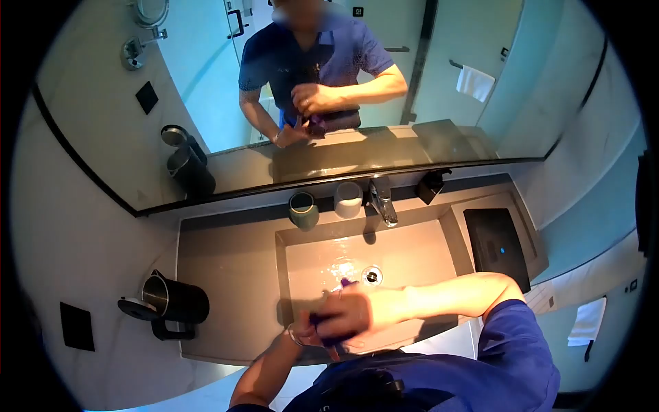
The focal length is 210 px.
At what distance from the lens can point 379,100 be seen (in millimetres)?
568

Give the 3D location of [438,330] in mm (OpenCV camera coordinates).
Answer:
(289, 343, 441)

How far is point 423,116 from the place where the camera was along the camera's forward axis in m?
1.648

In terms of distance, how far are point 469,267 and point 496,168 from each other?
0.436 m

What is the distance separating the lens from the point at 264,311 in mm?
483

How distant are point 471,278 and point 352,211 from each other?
39.0 cm

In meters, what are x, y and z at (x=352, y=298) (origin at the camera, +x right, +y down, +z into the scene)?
(0.027, 0.124, 0.255)

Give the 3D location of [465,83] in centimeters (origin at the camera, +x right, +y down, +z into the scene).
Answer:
(100.9, -90.9, 116.0)

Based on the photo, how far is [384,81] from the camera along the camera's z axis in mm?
524

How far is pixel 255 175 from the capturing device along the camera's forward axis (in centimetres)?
70.7

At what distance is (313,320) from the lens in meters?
0.263

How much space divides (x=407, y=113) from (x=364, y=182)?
1.453 m

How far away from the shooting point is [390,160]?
2.946 ft

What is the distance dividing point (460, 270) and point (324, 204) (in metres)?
0.538

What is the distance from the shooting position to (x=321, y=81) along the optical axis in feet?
1.941

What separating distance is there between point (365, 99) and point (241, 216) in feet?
1.654

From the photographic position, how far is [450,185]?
69.0 centimetres

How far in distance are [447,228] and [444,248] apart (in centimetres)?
7.9
